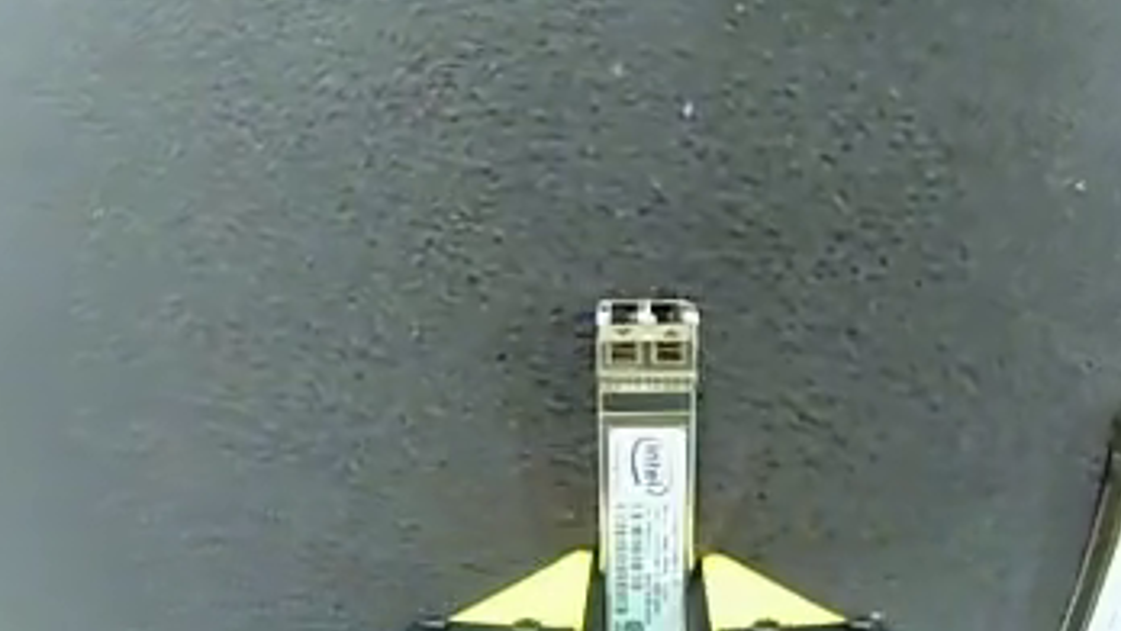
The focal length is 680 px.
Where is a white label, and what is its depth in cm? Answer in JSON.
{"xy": [645, 455], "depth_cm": 9.5}
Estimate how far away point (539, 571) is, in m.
0.10
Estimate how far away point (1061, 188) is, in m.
0.10
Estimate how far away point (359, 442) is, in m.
0.10
